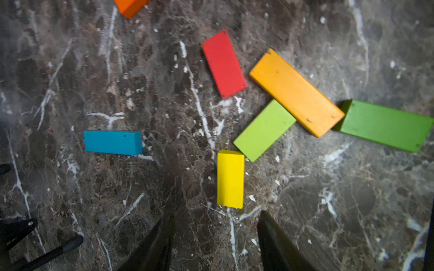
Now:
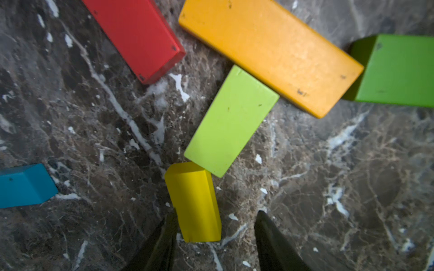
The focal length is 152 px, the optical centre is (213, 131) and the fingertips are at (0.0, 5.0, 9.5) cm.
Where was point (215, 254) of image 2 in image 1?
[232, 227]
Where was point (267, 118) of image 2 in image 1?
[287, 133]
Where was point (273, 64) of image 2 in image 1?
[295, 103]
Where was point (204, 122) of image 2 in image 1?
[249, 126]
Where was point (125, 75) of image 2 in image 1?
[209, 92]
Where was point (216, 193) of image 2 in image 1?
[244, 177]
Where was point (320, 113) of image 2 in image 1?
[319, 134]
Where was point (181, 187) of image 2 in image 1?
[225, 164]
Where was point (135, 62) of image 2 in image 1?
[222, 87]
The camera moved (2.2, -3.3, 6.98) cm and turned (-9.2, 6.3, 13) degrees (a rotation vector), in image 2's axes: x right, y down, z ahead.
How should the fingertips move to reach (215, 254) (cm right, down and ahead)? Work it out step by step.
Match in image 1: (232, 227)
Lens distortion: small
Corrected for the turn = (232, 227) rotated by (9.2, -6.3, -13) degrees = (231, 191)
Shift in y = 191 − 254 = -63 px
Pixels from centre = 191 − 131 = 60 px
Depth = (focal length × move down − pixels from centre × move ahead) / shift = (152 × (-3.3) − 60 × 6.98) / (-63) = (-501.6 − 418.8) / (-63) = -920.4 / (-63) = 14.6 cm
Right of the camera ≈ 0.3 cm
Down from the camera ≈ 11.1 cm
From the fingertips = (right, down, depth) − fingertips = (0.3, 11.1, 14.6) − (0.0, 5.0, 9.5) = (0.3, 6.1, 5.1) cm
Would the fingertips close on that exact spot? no
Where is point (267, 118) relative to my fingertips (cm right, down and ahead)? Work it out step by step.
Match in image 1: (287, 133)
Lens distortion: small
Corrected for the turn = (287, 133) rotated by (9.2, -6.3, -13) degrees = (264, 95)
Shift in y = 95 − 118 = -23 px
Pixels from centre = 95 − 131 = -36 px
Depth = (focal length × move down − pixels from centre × move ahead) / shift = (152 × (-3.3) − (-36) × 6.98) / (-23) = (-501.6 − (-251.28)) / (-23) = -250.32 / (-23) = 10.9 cm
Right of the camera = (x − centre x) × depth / focal length = (267 − 213) × 10.9 / 152 = 3.9 cm
Down from the camera = (y − centre y) × depth / focal length = (118 − 131) × 10.9 / 152 = -0.9 cm
From the fingertips = (right, down, depth) − fingertips = (3.9, -0.9, 10.9) − (0.0, 5.0, 9.5) = (3.9, -5.9, 1.4) cm
Would the fingertips close on that exact spot? no
